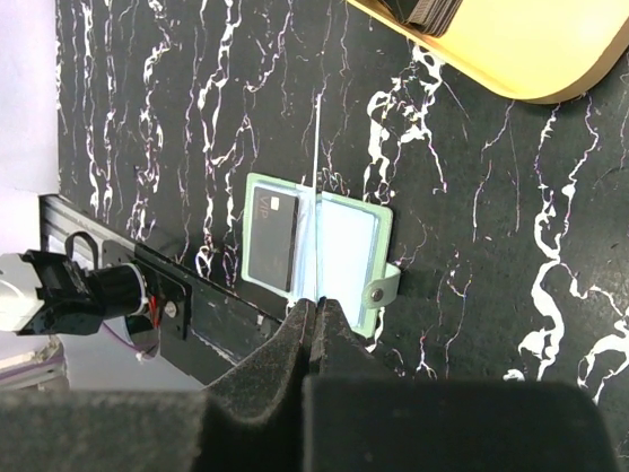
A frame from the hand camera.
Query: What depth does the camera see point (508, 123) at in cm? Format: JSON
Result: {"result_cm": 29.7}
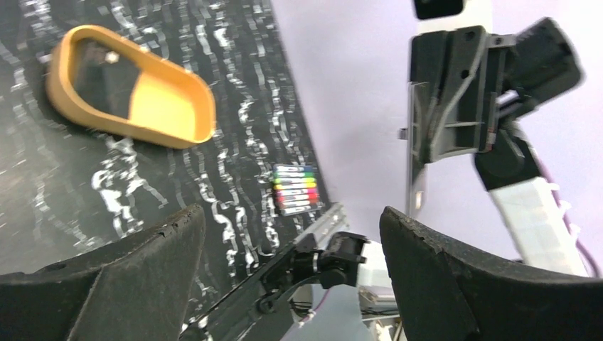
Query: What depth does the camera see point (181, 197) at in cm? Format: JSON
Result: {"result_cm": 41.9}
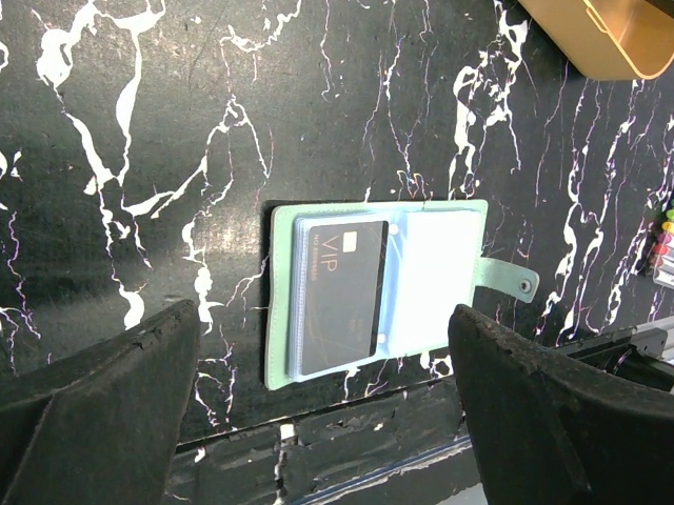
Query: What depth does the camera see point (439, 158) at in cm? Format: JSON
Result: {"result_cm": 28.4}
